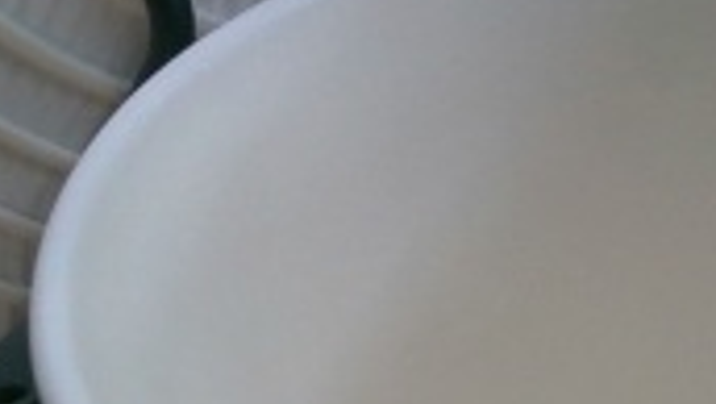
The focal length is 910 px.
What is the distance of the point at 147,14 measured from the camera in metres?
0.136

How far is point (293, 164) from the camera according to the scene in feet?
0.302

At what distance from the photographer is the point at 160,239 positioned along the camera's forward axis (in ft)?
0.269

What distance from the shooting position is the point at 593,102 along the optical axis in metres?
0.091

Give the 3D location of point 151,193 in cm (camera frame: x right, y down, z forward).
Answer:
(-1.7, 0.0, 8.3)

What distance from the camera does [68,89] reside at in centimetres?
14.3

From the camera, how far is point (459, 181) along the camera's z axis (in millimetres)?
98

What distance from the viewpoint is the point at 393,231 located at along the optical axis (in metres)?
0.098

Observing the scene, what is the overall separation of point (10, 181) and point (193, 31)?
0.042 m

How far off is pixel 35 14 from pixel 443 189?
7.2 cm

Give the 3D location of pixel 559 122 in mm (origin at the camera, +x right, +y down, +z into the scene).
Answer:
(21, -8, 93)

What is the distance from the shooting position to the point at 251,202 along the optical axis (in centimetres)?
9.0
